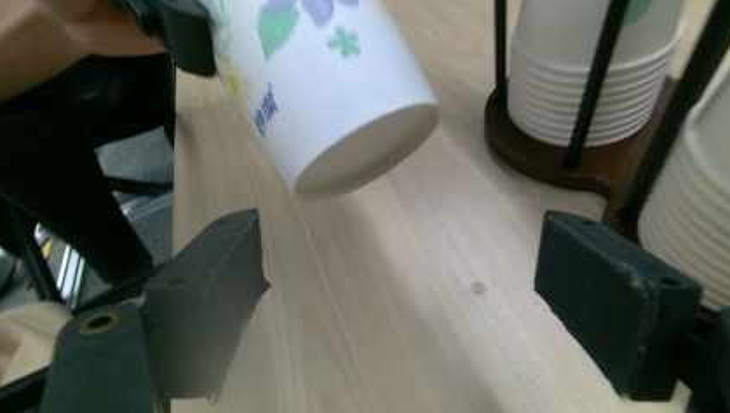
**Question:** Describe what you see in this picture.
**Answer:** A tilted floral paper cup is held above a light wood-grain table by a black gripper, with stacks of white cups in a dark holder on the right and two dark gripper jaws in the foreground.

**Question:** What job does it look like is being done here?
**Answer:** It looks like paper cups are being handled one at a time, perhaps to stack them in or take them from a holder.

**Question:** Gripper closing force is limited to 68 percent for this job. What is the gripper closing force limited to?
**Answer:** It is limited to 68 percent.

**Question:** Given the spot at pixel column 392, row 133 and the spot at pixel column 169, row 300, return the one farther from the camera. Answer in a sentence.
**Answer:** It's the spot at pixel column 392, row 133.

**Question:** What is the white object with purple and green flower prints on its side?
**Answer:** It is a paper cup.

